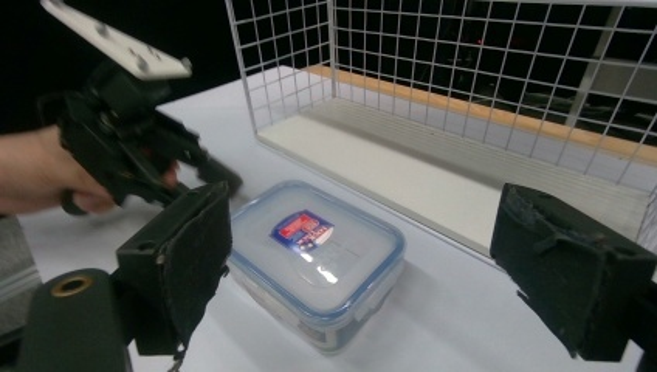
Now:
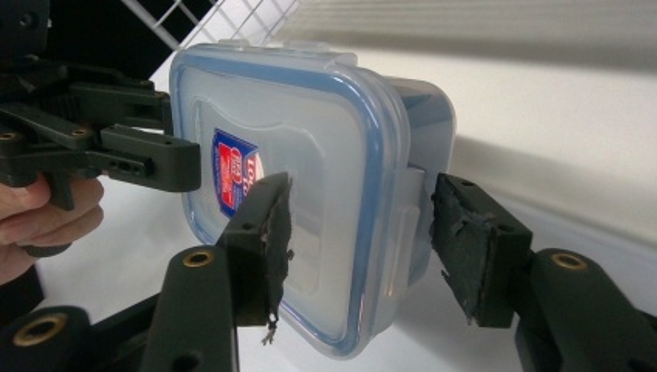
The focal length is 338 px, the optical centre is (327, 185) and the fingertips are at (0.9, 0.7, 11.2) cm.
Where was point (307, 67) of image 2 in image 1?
[399, 111]
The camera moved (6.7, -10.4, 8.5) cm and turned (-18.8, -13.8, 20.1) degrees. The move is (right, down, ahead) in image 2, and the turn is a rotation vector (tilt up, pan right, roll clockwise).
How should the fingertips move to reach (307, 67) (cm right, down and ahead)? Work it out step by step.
Match in image 1: (399, 111)
Lens distortion: small
Corrected for the turn = (399, 111) rotated by (18.8, 13.8, -20.1) degrees = (448, -74)
Parallax in x = 448 - 307 = 141 px
Pixels from centre = 448 - 327 = 121 px
Depth = (focal length * move right - pixels from centre * move ahead) / parallax = (338 * 6.7 - 121 * 8.5) / 141 = (2264.6 - 1028.5) / 141 = 1236.1 / 141 = 8.8 cm
Right of the camera = (x - centre x) * depth / focal length = (307 - 327) * 8.8 / 338 = -0.5 cm
Down from the camera = (y - centre y) * depth / focal length = (67 - 185) * 8.8 / 338 = -3.1 cm
Offset = (right, down, depth) - fingertips = (-0.5, -3.1, 8.8) - (0.9, 0.7, 11.2) = (-1.4, -3.8, -2.4) cm
Would closing now pinch that exact spot? no
